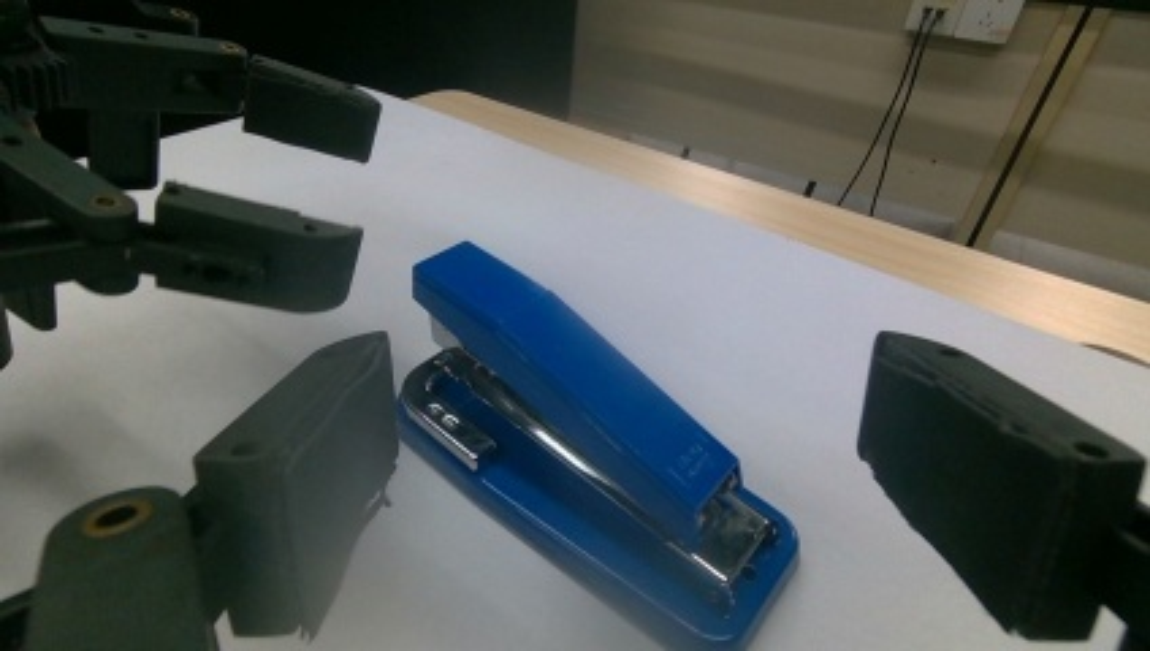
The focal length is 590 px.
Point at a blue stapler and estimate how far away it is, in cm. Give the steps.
Position in the image: (522, 410)
Edge pixels: (450, 343), (764, 615)
Size in the image = sqrt((764 - 450)^2 + (615 - 343)^2) = 415 px
Physical size: about 12.2 cm
Distance = focal length * physical size / size in the image = 590 * 12.2 / 415 = 17.3 cm
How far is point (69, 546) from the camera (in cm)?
5.3
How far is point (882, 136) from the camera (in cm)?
122.3
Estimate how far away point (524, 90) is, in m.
1.159
